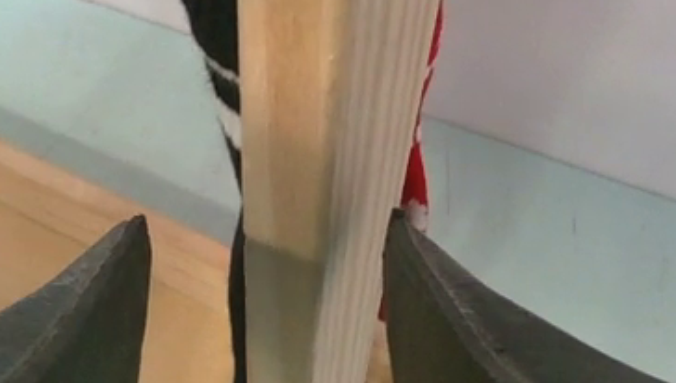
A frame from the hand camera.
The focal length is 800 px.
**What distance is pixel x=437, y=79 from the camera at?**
0.538 meters

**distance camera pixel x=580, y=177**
0.539 meters

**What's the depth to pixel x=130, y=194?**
0.511 meters

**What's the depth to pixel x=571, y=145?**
0.536 meters

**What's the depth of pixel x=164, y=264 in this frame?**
0.447 meters

